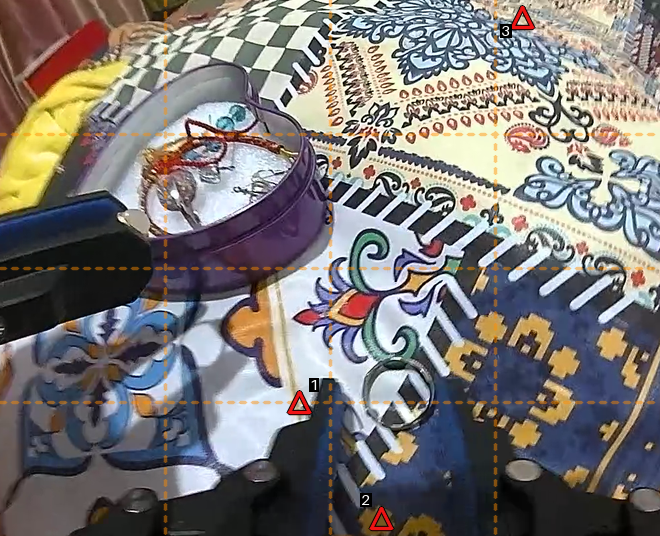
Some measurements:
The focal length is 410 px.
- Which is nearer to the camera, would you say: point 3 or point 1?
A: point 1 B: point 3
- A
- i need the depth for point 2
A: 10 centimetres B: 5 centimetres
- A
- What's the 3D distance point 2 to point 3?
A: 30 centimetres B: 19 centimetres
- A
